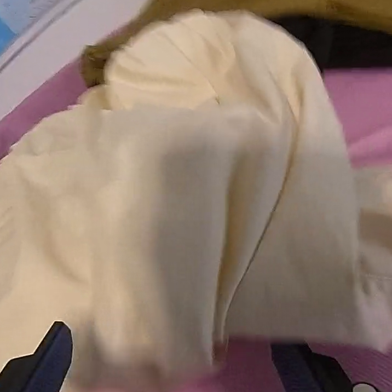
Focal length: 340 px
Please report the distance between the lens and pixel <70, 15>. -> About 41.0 cm
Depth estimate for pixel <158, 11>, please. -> About 32.2 cm
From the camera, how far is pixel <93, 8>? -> About 40.8 cm
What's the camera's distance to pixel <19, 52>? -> About 43.8 cm
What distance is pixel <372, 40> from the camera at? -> About 20.1 cm
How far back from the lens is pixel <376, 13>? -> About 19.4 cm
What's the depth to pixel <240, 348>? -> About 16.0 cm
